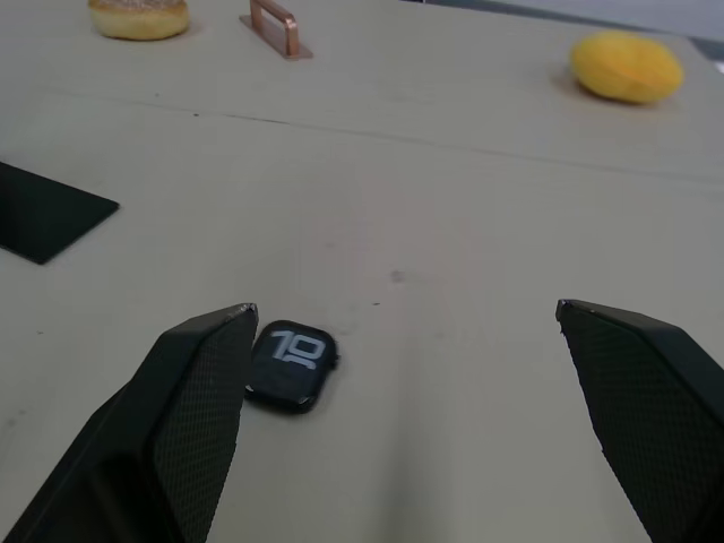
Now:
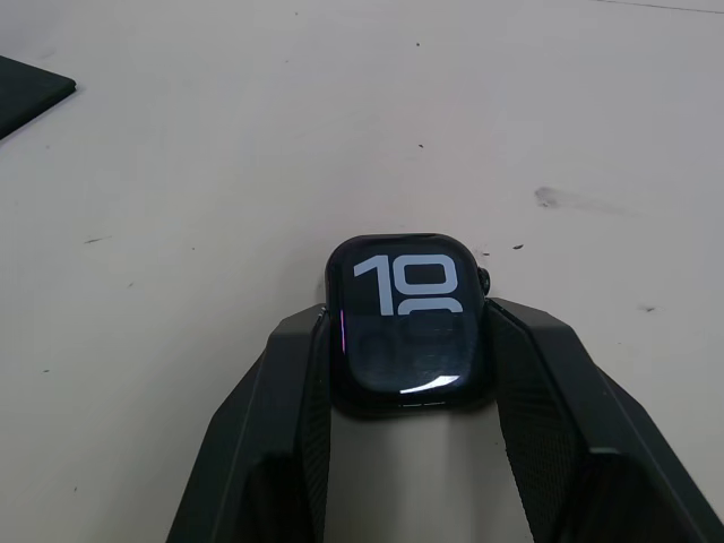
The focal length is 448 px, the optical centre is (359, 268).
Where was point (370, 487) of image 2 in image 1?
[287, 420]
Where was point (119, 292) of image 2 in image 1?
[156, 329]
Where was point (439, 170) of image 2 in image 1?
[338, 261]
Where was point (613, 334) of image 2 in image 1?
[419, 349]
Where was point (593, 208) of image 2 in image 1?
[423, 283]
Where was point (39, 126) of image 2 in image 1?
[97, 232]
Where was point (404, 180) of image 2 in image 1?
[317, 267]
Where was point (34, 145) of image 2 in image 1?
[96, 244]
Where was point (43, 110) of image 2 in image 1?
[99, 222]
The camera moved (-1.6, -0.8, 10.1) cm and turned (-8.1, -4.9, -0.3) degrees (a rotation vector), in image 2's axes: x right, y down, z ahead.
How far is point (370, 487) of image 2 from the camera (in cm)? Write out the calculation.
Same point in image 1: (287, 420)
Lens distortion: small
Corrected for the turn = (287, 420) rotated by (8.1, 4.9, 0.3) degrees = (327, 351)
Shift in y = 351 - 487 = -136 px
Pixels from centre = 351 - 268 = 83 px
Depth = (focal length × move down - pixels from centre × move ahead) / shift = (448 × (-0.8) - 83 × 10.1) / (-136) = (-358.4 - 838.3) / (-136) = -1196.7 / (-136) = 8.8 cm
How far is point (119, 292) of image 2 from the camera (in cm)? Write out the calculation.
Same point in image 1: (156, 329)
Lens distortion: small
Corrected for the turn = (156, 329) rotated by (8.1, 4.9, 0.3) degrees = (202, 263)
Shift in x = 202 - 119 = 83 px
Pixels from centre = 202 - 359 = -157 px
Depth = (focal length × move right - pixels from centre × move ahead) / shift = (448 × (-1.6) - (-157) × 10.1) / 83 = (-716.8 - (-1585.7)) / 83 = 868.9 / 83 = 10.5 cm
